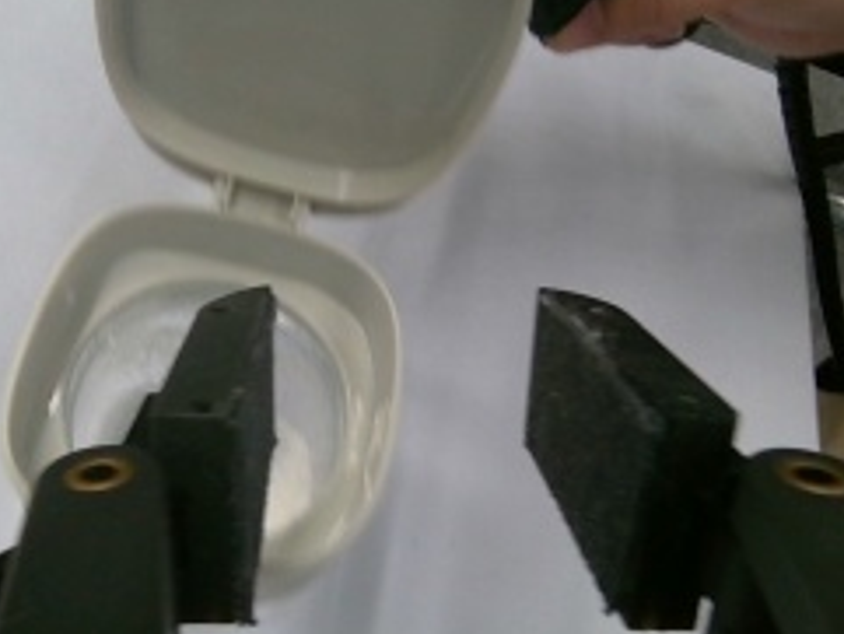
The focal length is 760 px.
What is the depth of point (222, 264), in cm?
17.8
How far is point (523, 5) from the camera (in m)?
0.126
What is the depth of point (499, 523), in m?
0.255
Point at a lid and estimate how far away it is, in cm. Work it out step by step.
Pixel: (309, 36)
Edge pixels: (106, 64), (506, 64)
Size in pixels = 506 - 106 = 400 px
Real size ≈ 7.5 cm
Distance = focal length * real size / size in pixels = 760 * 7.5 / 400 = 14.2 cm
